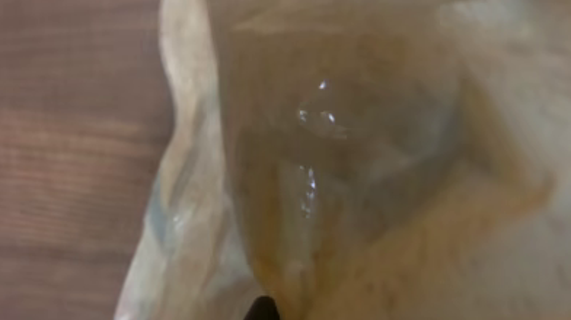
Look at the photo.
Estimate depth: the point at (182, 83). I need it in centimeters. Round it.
23cm
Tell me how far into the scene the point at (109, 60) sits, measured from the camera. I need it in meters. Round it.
0.23m
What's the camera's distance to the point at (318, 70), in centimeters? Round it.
23cm
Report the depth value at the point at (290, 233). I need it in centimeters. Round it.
24cm
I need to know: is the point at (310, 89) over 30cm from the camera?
No
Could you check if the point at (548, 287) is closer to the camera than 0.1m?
No
